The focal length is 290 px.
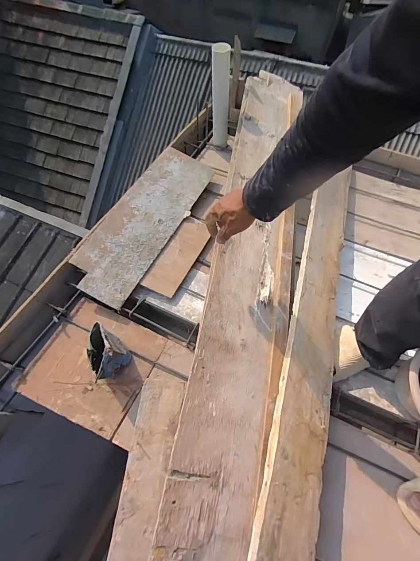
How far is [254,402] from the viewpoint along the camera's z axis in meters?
0.628

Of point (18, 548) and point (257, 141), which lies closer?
point (257, 141)

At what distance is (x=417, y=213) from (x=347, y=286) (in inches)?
17.45

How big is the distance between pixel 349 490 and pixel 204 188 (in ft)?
3.272

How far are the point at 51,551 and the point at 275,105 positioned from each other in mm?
2660

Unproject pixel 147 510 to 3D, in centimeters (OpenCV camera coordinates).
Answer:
(-13.3, 49.3, 61.7)

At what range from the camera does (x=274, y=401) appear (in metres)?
0.610

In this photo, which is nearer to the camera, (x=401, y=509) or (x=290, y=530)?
(x=290, y=530)

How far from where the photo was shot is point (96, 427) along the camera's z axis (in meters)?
0.737

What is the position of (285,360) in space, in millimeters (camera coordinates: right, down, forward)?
(170, 180, 647)

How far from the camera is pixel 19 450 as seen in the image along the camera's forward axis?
126.4cm

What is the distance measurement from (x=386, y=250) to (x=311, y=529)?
2.863 feet

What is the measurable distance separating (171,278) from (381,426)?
73.7 cm

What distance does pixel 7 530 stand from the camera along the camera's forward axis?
1245mm

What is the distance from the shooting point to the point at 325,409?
0.666 metres

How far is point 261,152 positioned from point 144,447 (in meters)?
0.949

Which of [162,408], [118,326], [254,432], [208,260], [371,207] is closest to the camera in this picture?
[254,432]

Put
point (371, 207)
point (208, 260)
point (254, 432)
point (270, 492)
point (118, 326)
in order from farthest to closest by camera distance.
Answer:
point (371, 207) > point (208, 260) > point (118, 326) > point (254, 432) > point (270, 492)

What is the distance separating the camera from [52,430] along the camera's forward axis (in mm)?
1403

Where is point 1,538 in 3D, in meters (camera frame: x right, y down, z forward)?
(-0.887, 1.092, 1.222)

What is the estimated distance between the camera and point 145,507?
619mm

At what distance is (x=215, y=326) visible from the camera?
669 mm

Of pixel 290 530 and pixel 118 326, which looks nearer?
pixel 290 530
